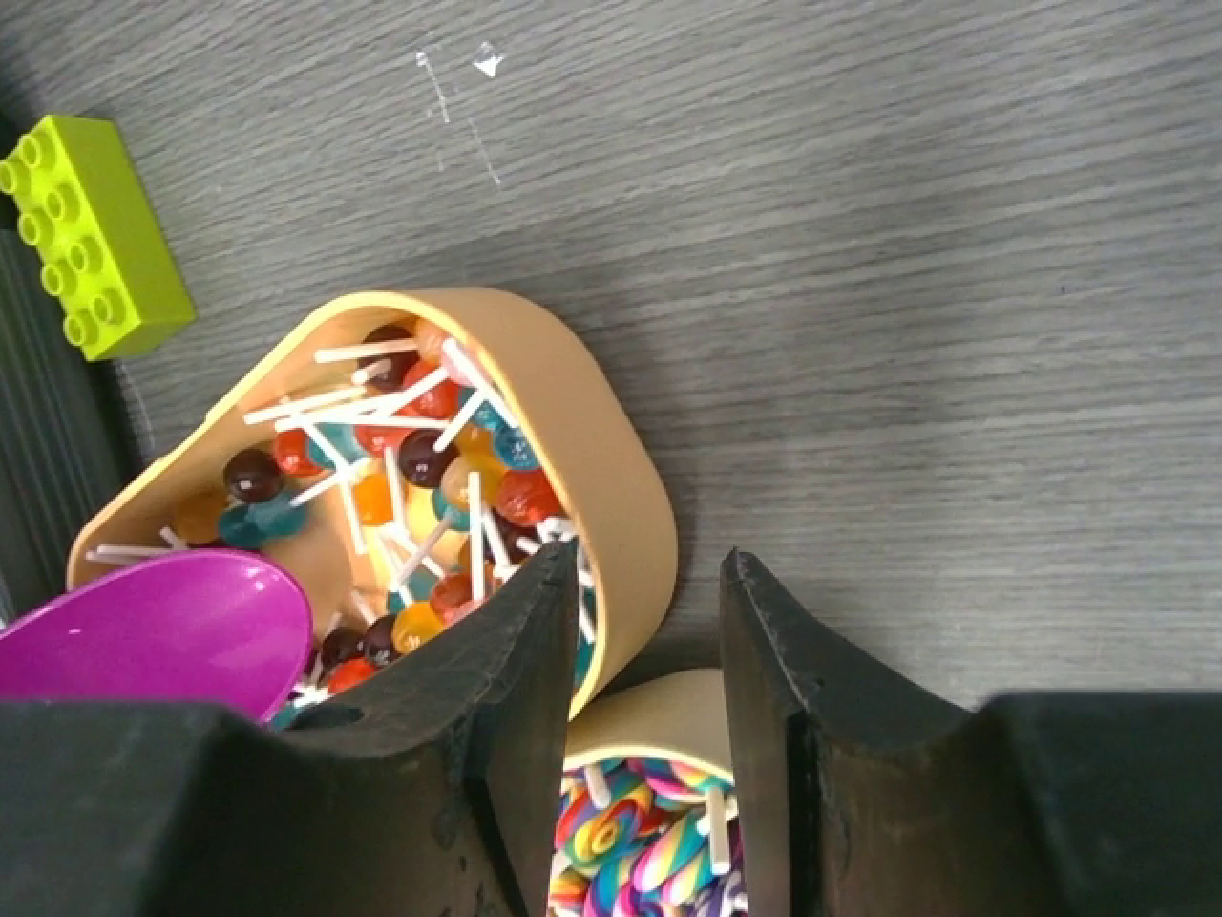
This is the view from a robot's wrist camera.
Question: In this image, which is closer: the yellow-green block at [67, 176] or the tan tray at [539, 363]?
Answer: tan tray

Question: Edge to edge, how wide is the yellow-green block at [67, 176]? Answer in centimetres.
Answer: 3.6

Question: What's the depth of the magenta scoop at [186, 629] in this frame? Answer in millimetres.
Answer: 209

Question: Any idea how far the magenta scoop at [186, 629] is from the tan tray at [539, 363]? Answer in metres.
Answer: 0.124

